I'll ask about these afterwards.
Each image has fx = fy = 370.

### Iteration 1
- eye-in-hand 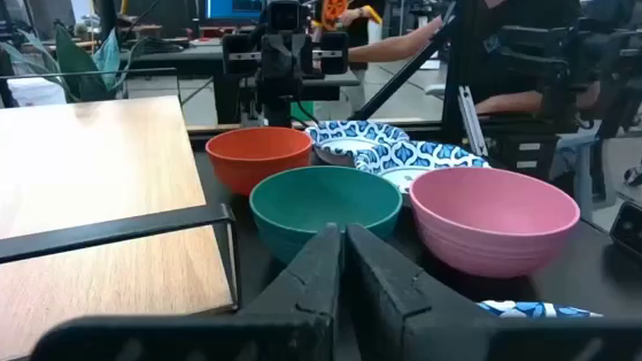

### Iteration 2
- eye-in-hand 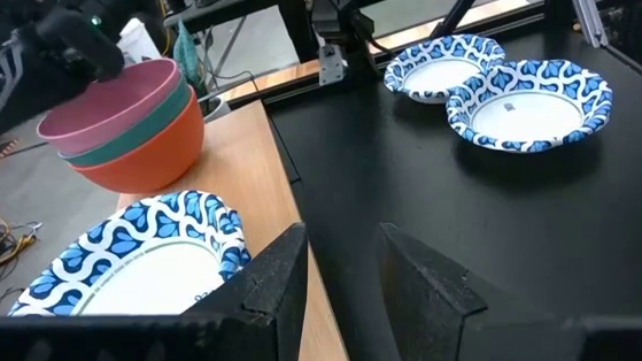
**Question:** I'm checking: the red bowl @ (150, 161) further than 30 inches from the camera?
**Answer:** no

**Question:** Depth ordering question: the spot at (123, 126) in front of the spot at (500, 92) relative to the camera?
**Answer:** yes

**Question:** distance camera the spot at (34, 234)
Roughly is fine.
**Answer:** approximately 97 inches

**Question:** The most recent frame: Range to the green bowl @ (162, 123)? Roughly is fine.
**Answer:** approximately 14 inches

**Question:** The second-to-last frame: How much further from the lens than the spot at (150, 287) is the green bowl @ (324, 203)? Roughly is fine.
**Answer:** approximately 12 inches

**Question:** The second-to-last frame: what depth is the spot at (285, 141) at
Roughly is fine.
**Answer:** approximately 22 inches

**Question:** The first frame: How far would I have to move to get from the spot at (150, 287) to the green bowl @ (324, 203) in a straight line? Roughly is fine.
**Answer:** approximately 12 inches

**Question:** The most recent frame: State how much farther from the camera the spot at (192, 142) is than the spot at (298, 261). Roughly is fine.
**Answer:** approximately 12 inches

